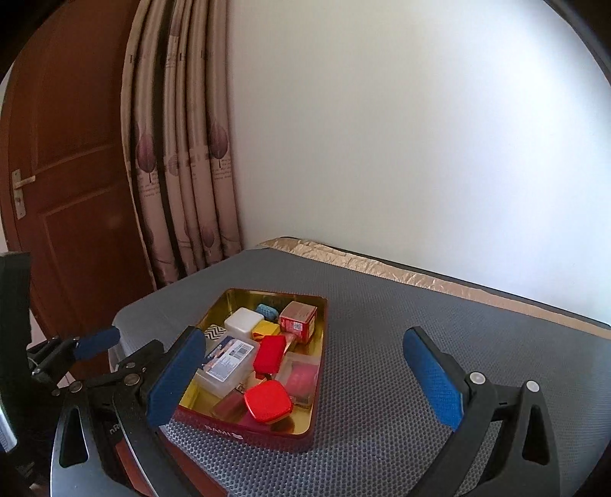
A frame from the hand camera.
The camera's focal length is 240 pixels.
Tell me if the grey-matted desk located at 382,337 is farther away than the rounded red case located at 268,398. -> Yep.
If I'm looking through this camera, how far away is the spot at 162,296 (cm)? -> 46.2cm.
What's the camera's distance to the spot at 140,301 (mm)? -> 438mm.
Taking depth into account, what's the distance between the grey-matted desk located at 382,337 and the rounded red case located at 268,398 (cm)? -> 22.1cm.
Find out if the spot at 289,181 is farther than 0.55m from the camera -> Yep.
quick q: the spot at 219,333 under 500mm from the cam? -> Yep.
